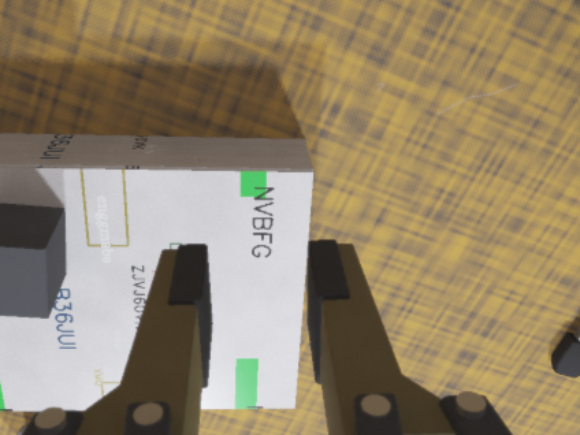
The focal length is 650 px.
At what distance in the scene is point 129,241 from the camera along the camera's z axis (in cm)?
24.5

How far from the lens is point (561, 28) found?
25.0 cm

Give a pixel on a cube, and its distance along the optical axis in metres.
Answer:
(11,260), 0.212 metres

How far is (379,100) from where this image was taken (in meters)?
0.258

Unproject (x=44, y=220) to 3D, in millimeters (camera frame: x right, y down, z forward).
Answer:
(-86, 1, 226)

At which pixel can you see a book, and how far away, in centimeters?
(106, 256), 24.7 centimeters

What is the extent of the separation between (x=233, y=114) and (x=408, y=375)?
0.163 m

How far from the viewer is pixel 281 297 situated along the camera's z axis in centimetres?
26.3

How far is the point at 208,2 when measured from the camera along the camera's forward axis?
23.4 centimetres

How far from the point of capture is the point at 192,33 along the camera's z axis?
239 millimetres

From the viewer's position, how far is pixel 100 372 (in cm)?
27.5

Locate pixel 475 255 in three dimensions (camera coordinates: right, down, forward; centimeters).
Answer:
(8.4, 1.7, 29.8)

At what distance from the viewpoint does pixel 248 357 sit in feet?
0.909
